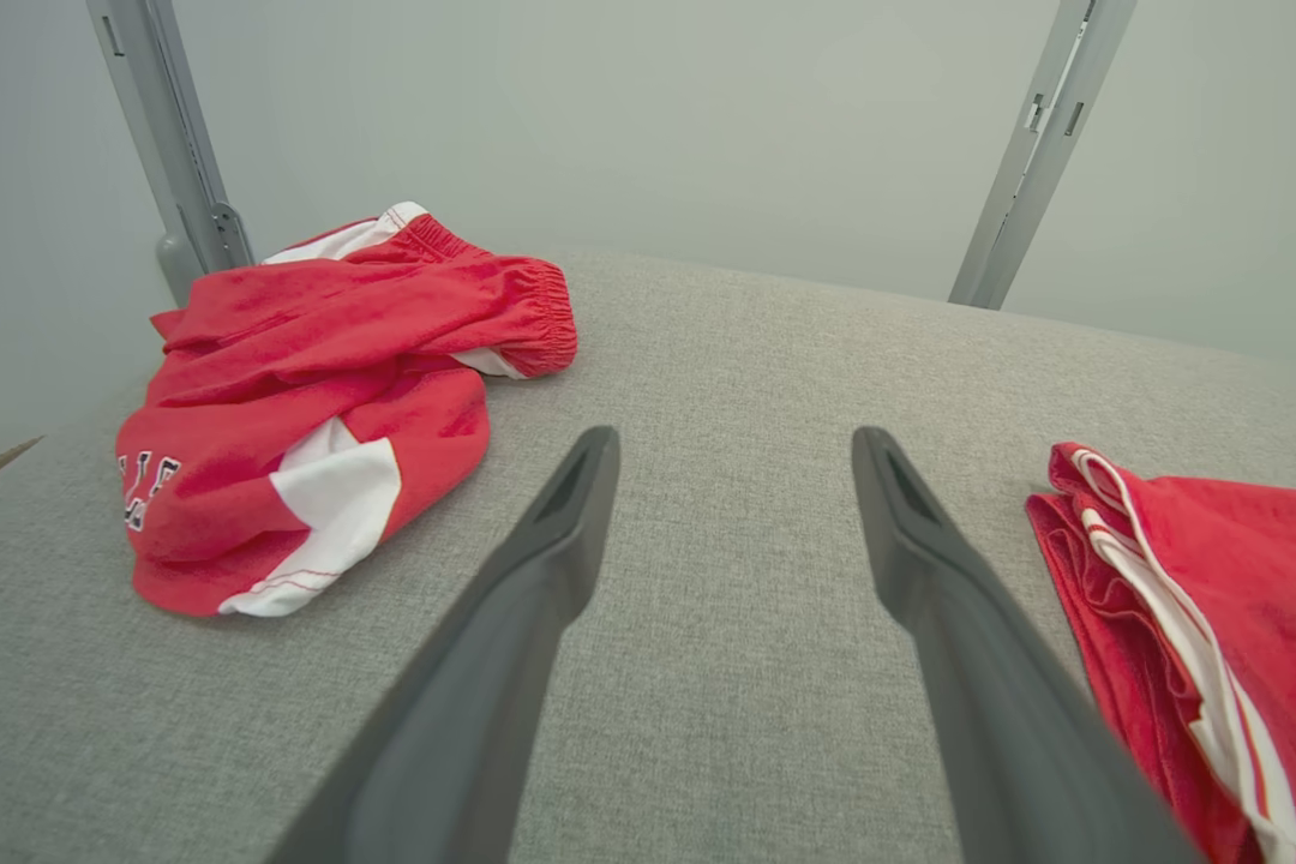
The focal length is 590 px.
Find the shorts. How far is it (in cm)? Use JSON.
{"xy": [327, 361], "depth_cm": 22.8}
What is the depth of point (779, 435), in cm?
28.1
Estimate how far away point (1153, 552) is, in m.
0.220
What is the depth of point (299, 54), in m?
0.652
